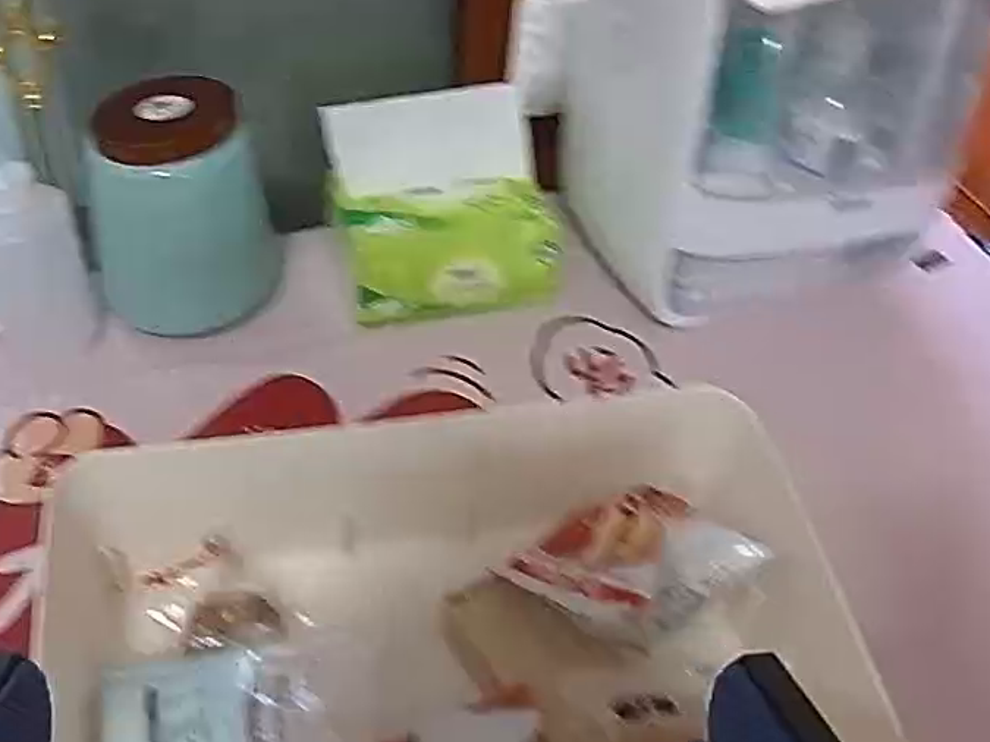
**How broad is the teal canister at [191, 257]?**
Somewhere near 10.2 centimetres.

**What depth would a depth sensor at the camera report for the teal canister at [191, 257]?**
The depth is 51.2 centimetres.

